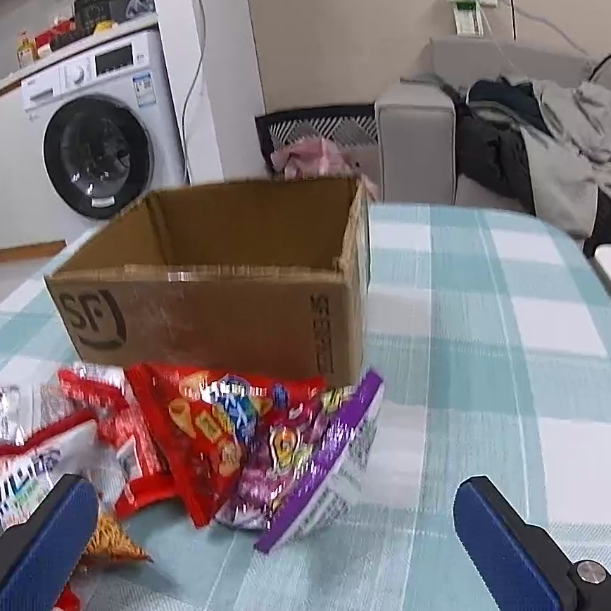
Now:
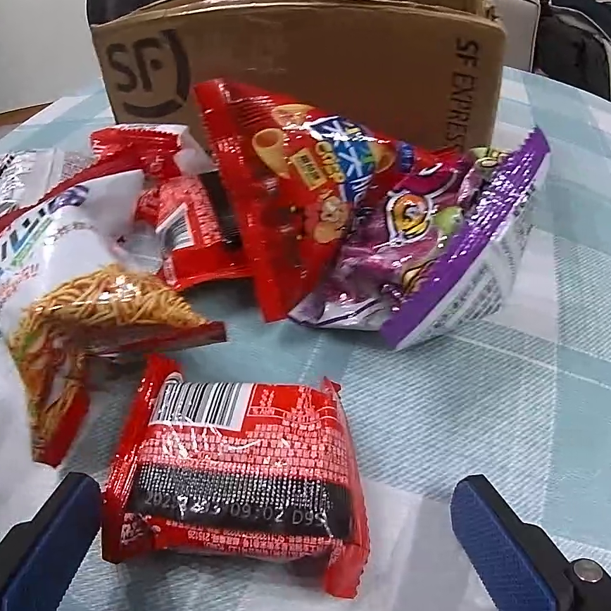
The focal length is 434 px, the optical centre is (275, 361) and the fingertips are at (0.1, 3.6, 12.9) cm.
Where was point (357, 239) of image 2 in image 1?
[253, 464]
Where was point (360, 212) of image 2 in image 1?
[252, 445]
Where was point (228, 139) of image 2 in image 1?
[151, 409]
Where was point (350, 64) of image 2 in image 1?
[237, 322]
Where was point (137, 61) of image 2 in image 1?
[84, 309]
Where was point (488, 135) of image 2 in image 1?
[349, 359]
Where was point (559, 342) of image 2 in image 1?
[419, 509]
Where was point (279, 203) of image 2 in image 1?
[191, 451]
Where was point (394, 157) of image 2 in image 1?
[272, 402]
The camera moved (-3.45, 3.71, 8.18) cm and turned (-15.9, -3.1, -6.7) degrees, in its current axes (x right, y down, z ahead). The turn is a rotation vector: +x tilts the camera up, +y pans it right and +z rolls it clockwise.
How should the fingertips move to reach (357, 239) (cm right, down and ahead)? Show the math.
Match in image 1: (253, 464)
Lens distortion: too large to triangulate
Depth ≈ 15.6 cm
Right of the camera ≈ 3.1 cm
Down from the camera ≈ -4.6 cm
From the fingertips = (right, down, depth) - fingertips = (3.1, -4.6, 15.6) - (0.1, 3.6, 12.9) = (3.0, -8.2, 2.7) cm
Between the fingers? no
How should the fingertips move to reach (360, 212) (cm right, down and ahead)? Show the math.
Match in image 1: (252, 445)
Lens distortion: too large to triangulate
Depth ≈ 15.5 cm
Right of the camera ≈ 3.2 cm
Down from the camera ≈ -5.7 cm
From the fingertips = (right, down, depth) - fingertips = (3.2, -5.7, 15.5) - (0.1, 3.6, 12.9) = (3.1, -9.3, 2.6) cm
Between the fingers? no
